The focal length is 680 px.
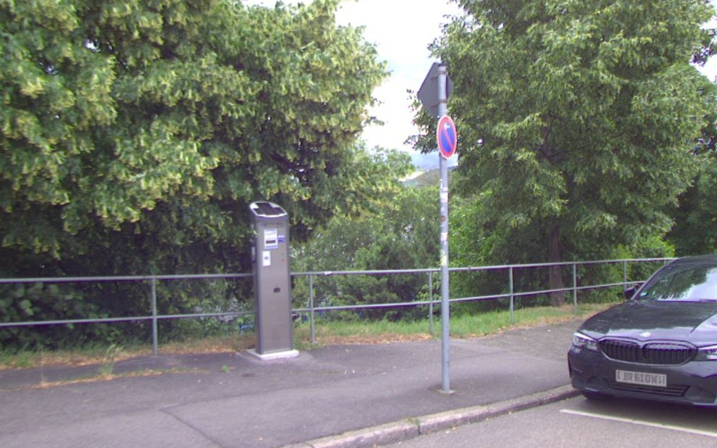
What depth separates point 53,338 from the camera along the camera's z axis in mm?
8241

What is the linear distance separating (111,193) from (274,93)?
7.27 feet

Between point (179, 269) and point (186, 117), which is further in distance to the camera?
point (179, 269)

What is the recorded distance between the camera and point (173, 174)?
6.71 m

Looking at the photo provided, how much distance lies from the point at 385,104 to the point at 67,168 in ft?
12.8

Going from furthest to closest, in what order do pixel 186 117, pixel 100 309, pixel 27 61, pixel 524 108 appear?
pixel 524 108
pixel 100 309
pixel 186 117
pixel 27 61

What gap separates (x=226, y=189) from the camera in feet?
27.9

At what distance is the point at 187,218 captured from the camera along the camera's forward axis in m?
7.81

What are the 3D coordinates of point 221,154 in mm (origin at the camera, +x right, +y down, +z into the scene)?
(-1626, -784, 7932)

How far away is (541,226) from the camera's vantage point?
15345 millimetres

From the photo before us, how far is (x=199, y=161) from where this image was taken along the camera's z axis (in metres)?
6.97

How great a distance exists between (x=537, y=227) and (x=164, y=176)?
8.53 metres

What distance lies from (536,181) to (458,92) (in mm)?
2228

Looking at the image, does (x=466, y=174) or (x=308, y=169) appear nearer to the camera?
(x=308, y=169)

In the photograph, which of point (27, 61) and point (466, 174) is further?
point (466, 174)

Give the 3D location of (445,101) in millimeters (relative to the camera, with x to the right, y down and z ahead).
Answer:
(1550, -2131, 12449)

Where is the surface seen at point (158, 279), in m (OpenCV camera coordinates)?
(-2.40, 0.64, 8.03)

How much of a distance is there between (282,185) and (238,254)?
1738 millimetres

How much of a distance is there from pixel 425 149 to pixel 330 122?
5698mm

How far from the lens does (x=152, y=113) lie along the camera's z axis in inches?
298

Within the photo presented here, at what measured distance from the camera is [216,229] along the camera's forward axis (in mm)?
7878

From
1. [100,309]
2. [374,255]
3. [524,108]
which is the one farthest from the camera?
[374,255]

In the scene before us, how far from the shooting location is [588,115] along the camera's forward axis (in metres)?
11.6
